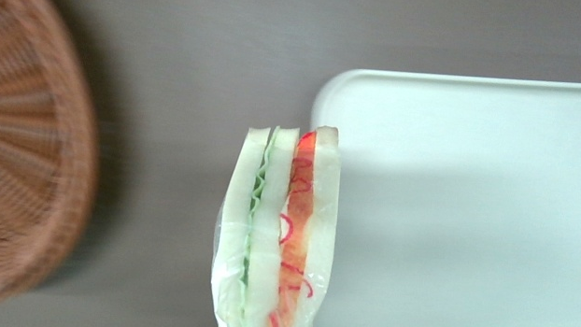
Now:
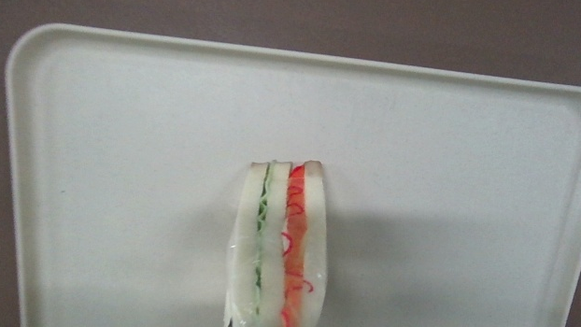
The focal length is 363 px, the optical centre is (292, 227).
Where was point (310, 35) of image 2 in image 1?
[559, 61]
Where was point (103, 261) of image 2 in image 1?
[360, 250]
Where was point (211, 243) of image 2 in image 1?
[449, 235]
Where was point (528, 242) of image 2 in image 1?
out of view
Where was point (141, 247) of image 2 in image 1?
[392, 239]
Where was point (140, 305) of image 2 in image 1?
[385, 284]
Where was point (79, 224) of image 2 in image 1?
[346, 223]
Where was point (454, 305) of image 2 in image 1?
out of view
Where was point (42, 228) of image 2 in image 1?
hidden
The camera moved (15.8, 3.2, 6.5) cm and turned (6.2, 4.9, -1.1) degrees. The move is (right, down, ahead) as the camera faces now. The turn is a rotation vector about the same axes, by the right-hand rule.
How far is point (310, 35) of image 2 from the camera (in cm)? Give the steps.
Match in image 1: (559, 61)
Lens distortion: small
With the camera's turn undone = (559, 61) rotated by (-6.2, -4.9, 1.1) degrees = (507, 118)
Parallax in x = 507 - 310 = 197 px
Pixels from centre = 507 - 292 = 215 px
Depth = (focal length * move right - pixels from centre * move ahead) / parallax = (363 * 15.8 - 215 * 6.5) / 197 = (5735.4 - 1397.5) / 197 = 4337.9 / 197 = 22.0 cm
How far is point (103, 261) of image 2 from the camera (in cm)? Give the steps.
Match in image 1: (360, 250)
Lens distortion: small
With the camera's turn undone = (360, 250) rotated by (-6.2, -4.9, 1.1) degrees = (328, 290)
Parallax in x = 328 - 103 = 225 px
Pixels from centre = 328 - 292 = 36 px
Depth = (focal length * move right - pixels from centre * move ahead) / parallax = (363 * 15.8 - 36 * 6.5) / 225 = (5735.4 - 234) / 225 = 5501.4 / 225 = 24.5 cm
